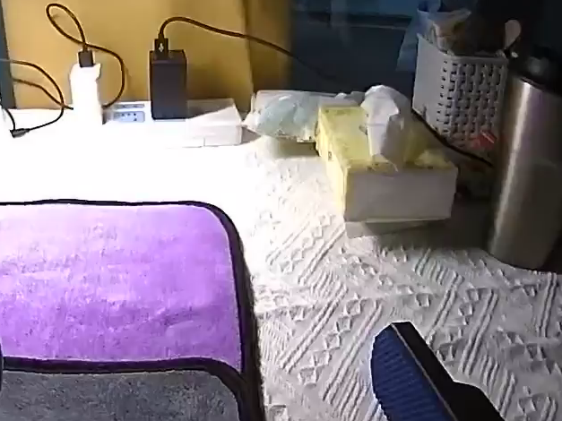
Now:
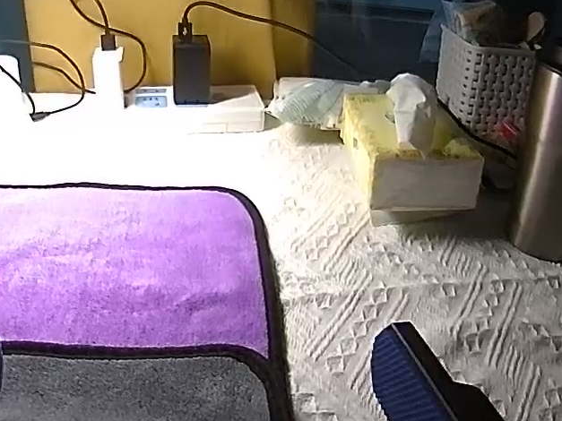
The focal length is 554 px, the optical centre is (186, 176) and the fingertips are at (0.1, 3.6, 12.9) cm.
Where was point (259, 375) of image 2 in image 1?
[231, 388]
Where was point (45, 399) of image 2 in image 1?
[22, 413]
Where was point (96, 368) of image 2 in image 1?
[72, 382]
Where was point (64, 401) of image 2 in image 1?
[40, 414]
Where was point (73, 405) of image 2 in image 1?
[49, 418]
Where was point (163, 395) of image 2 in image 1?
[137, 408]
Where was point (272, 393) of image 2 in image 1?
[243, 405]
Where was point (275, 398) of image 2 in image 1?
[247, 410]
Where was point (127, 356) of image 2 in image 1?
[103, 370]
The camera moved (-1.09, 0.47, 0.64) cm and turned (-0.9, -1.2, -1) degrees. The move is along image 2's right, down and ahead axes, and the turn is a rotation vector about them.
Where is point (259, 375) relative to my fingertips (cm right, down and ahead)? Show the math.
Same point in image 1: (231, 388)
Lens distortion: too large to triangulate
Depth ≈ 28.7 cm
Right of the camera ≈ 4.0 cm
Down from the camera ≈ 10.9 cm
From the fingertips = (right, down, depth) - fingertips = (4.0, 10.9, 28.7) - (0.1, 3.6, 12.9) = (3.9, 7.3, 15.8) cm
Between the fingers? no
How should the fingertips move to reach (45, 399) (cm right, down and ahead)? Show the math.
Same point in image 1: (22, 413)
Lens distortion: too large to triangulate
Depth ≈ 27.5 cm
Right of the camera ≈ -7.6 cm
Down from the camera ≈ 12.1 cm
From the fingertips = (right, down, depth) - fingertips = (-7.6, 12.1, 27.5) - (0.1, 3.6, 12.9) = (-7.7, 8.5, 14.6) cm
Between the fingers? no
